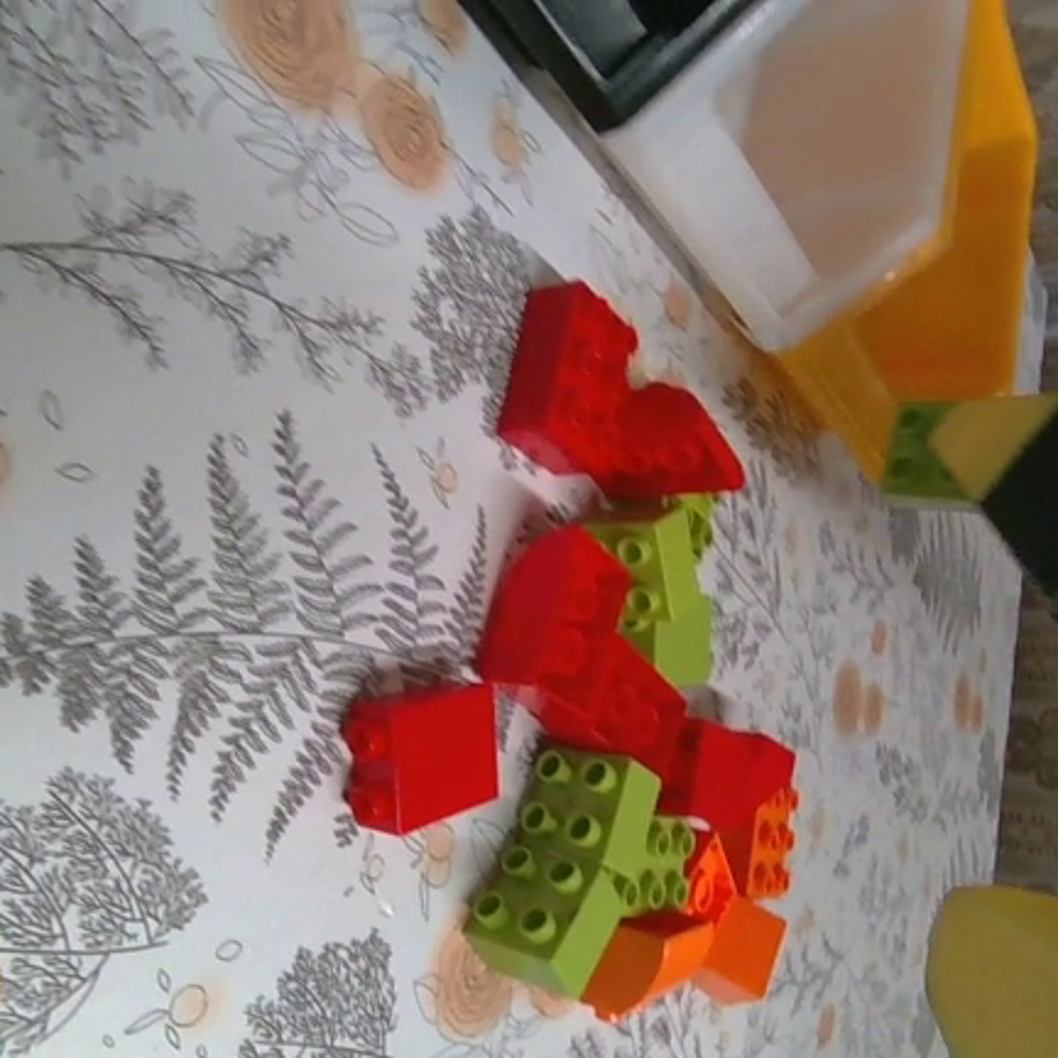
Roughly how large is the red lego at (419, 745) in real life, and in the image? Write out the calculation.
Actual size ≈ 3.2 cm
Endpoints: (413, 694), (429, 820)
Size in pixels = √((429 - 413)² + (820 - 694)²) = 127 px
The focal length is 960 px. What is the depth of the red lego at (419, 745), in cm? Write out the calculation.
Distance from the camera = focal length × actual size / size in pixels = 960 × 3.2 / 127 = 24.2 cm
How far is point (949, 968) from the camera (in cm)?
9.1
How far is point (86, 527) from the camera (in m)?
0.186
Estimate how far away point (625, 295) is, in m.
0.327
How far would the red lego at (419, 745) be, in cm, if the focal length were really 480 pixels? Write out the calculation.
Distance from the camera = focal length × actual size / size in pixels = 480 × 3.2 / 127 = 12.1 cm
